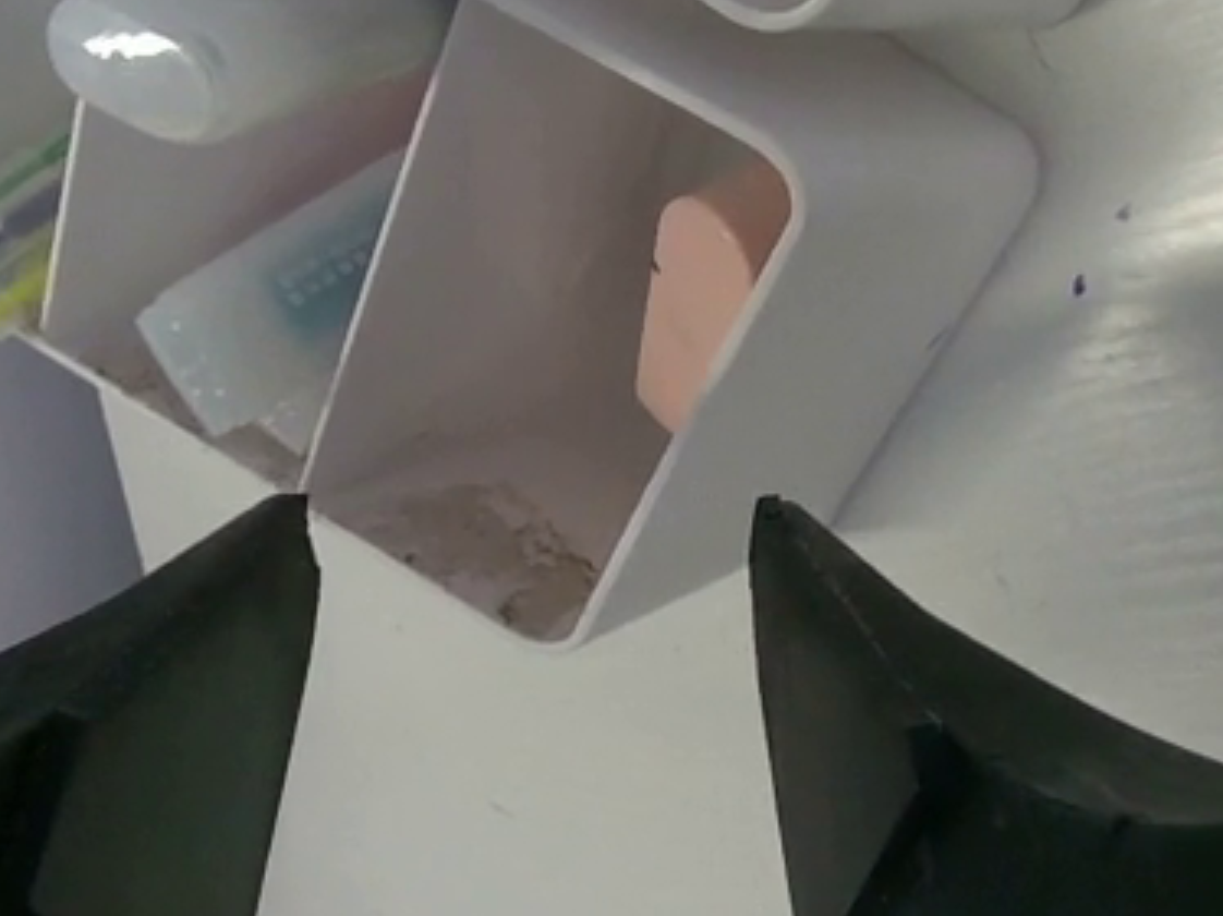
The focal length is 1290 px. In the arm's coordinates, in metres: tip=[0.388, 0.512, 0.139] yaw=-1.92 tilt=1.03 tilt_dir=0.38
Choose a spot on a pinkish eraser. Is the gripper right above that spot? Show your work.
Pinkish eraser: pixel (698, 299)
Spot straight below the gripper: (1005, 411)
Error right in the picture ≈ -0.023 m
Error up in the picture ≈ 0.022 m
Picture right, in the arm's axes = (cos(yaw), sin(yaw)) = (cos(-1.92), sin(-1.92)) = (-0.342, -0.940)
Picture up, in the arm's axes = (-sin(yaw), cos(yaw)) = (0.940, -0.342)
Move = error right × picture right + error up × picture up = -0.023 × (-0.342, -0.940) + 0.022 × (0.940, -0.342) = (0.029, 0.014) m
Goal = tip + move = (0.388, 0.512) + (0.029, 0.014) = (0.417, 0.526) m
Distance to move = √(0.029² + 0.014²) = 0.032 m
Lined up (within 0.02 m)? 0.032 ≥ 0.02, so no
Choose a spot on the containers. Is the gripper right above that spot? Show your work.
Containers: pixel (910, 168)
Spot straight below the gripper: (1005, 411)
Error right in the picture ≈ 0.009 m (measured parallel to the ground, though from here the point appears left of the landing spot)
Error up in the picture ≈ 0.042 m
Picture right, in the arm's axes = (cos(yaw), sin(yaw)) = (cos(-1.92), sin(-1.92)) = (-0.342, -0.940)
Picture up, in the arm's axes = (-sin(yaw), cos(yaw)) = (0.940, -0.342)
Move = error right × picture right + error up × picture up = 0.009 × (-0.342, -0.940) + 0.042 × (0.940, -0.342) = (0.036, -0.023) m
Goal = tip + move = (0.388, 0.512) + (0.036, -0.023) = (0.424, 0.489) m
Distance to move = √(0.036² + (-0.023)²) = 0.043 m
Lined up (within 0.02 m)? 0.043 ≥ 0.02, so no
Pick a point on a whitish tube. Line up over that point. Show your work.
Whitish tube: pixel (240, 37)
Spot straight below the gripper: (1005, 411)
Error right in the picture ≈ -0.015 m
Error up in the picture ≈ 0.056 m
Picture right, in the arm's axes = (cos(yaw), sin(yaw)) = (cos(-1.92), sin(-1.92)) = (-0.342, -0.940)
Picture up, in the arm's axes = (-sin(yaw), cos(yaw)) = (0.940, -0.342)
Move = error right × picture right + error up × picture up = -0.015 × (-0.342, -0.940) + 0.056 × (0.940, -0.342) = (0.058, -0.005) m
Goal = tip + move = (0.388, 0.512) + (0.058, -0.005) = (0.446, 0.507) m
Distance to move = √(0.058² + (-0.005)²) = 0.058 m
Lined up before moving (within 0.02 m)? 0.058 ≥ 0.02, so no
